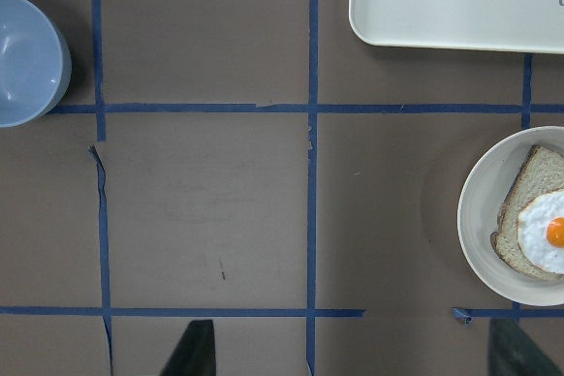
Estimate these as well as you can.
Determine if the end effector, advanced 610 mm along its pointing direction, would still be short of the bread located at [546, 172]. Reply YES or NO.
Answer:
NO
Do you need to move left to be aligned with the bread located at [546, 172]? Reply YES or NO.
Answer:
NO
